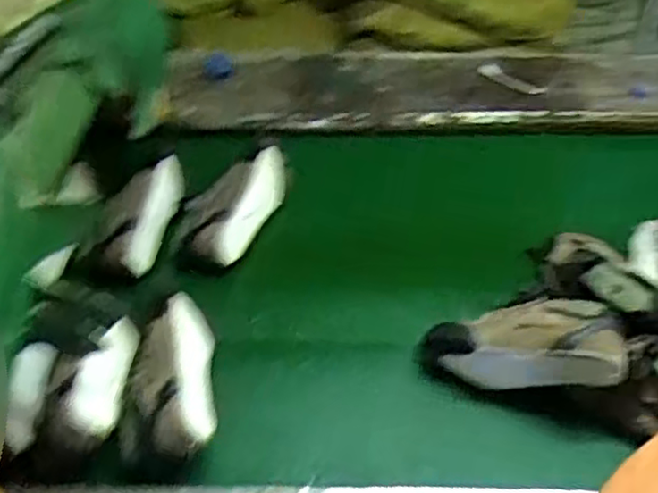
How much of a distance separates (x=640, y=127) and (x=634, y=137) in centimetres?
2.4

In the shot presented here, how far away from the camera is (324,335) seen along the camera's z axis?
1019 mm

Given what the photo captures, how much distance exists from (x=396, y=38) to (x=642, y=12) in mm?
759

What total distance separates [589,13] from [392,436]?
5.266ft

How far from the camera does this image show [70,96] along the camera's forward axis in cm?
93.1

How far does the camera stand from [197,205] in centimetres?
118.6

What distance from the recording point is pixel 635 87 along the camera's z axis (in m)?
1.377

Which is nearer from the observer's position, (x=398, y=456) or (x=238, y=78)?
(x=398, y=456)

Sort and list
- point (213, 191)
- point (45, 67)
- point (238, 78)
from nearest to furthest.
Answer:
point (45, 67), point (213, 191), point (238, 78)

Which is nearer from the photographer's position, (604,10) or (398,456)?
(398,456)

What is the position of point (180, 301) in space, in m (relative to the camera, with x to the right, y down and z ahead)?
(-0.219, 0.081, 1.011)

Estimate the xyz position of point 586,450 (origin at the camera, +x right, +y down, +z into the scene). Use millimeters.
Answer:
(350, 278, 928)

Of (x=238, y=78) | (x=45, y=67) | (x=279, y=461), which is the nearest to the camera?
(x=45, y=67)

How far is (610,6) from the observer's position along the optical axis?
2.072m

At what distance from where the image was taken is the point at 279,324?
1023 mm

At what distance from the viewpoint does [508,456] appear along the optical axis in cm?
95.1

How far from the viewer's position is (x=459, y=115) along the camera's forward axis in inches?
51.59

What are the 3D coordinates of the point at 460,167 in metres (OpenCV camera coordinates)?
(0.238, -0.142, 1.242)

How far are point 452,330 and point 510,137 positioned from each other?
20.88 inches

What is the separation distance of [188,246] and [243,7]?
123.7cm

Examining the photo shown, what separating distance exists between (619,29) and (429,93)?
1044 mm

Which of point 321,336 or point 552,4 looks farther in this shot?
point 552,4

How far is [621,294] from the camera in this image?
0.913 m
